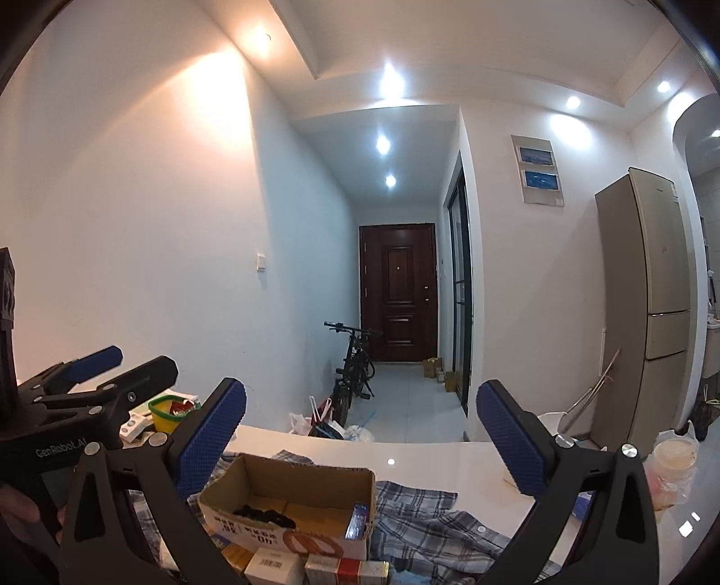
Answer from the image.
<question>For this image, determine the depth of the spot at pixel column 428, row 201. Report lengths in feet. Round it.</question>
<answer>12</answer>
<question>Compute the norm of the vector from the spot at pixel column 246, row 222 to the spot at pixel column 504, row 477. Report lengths in feet. Round it.</question>
<answer>5</answer>
<question>Under 0.8 ft from the camera, the spot at pixel column 504, row 477? (yes/no)</question>
<answer>No</answer>
